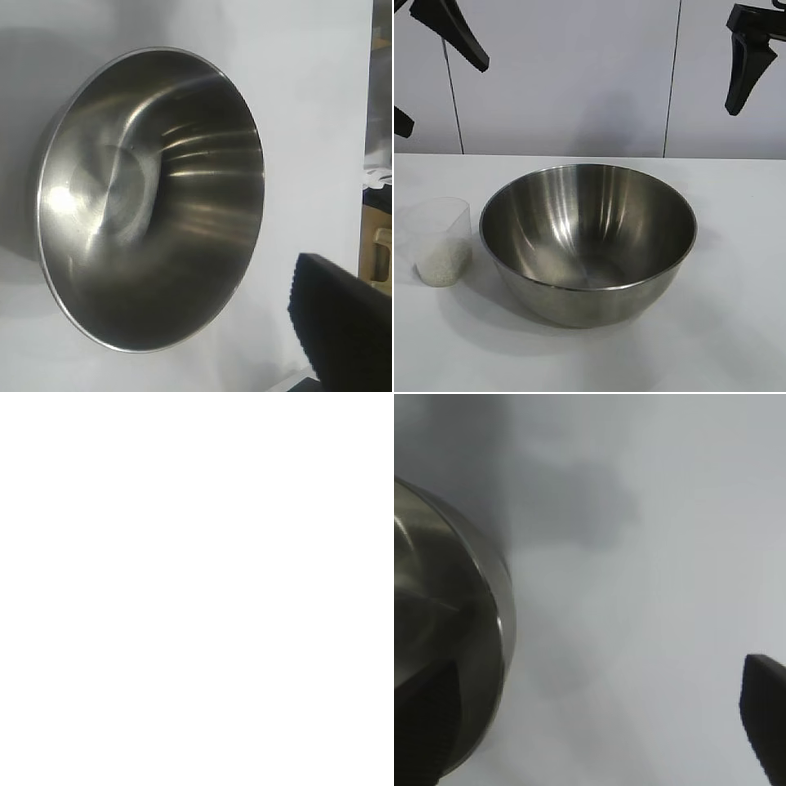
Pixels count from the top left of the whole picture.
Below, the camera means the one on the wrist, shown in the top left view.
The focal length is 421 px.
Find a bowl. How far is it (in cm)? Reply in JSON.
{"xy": [152, 197], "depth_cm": 38.4}
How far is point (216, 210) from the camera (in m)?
0.359
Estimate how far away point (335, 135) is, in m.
0.605
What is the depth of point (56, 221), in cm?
34.7
